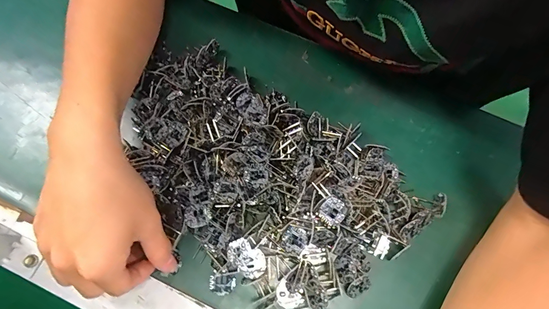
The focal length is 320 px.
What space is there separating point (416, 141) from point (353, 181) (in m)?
0.09

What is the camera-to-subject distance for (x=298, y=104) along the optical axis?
13.68 inches

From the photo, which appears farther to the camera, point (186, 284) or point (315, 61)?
point (315, 61)

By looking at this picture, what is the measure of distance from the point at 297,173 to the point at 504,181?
0.684 feet

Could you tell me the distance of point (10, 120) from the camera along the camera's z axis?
340mm

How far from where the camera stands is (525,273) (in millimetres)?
242

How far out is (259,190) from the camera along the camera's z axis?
29.0 cm

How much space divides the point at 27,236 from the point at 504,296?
417mm

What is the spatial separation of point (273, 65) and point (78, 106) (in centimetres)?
20.1

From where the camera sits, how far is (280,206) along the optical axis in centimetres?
29.9

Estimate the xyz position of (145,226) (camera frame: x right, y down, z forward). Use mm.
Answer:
(-97, 54, 244)

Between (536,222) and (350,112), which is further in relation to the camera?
(350,112)

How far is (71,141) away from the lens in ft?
0.71

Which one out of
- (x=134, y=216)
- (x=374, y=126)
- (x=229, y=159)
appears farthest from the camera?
(x=374, y=126)

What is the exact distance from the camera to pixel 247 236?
290 millimetres

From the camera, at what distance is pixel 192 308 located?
0.962 feet

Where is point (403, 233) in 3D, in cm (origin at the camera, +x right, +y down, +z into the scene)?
(12.1, 7.3, 30.2)

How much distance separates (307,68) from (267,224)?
0.589ft

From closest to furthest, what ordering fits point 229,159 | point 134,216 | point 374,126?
point 134,216
point 229,159
point 374,126

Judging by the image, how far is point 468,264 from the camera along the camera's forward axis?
283mm

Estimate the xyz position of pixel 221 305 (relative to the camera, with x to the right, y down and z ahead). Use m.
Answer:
(-0.048, 0.138, 0.296)

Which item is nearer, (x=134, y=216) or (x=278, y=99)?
(x=134, y=216)

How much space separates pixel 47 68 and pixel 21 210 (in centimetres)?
15.8
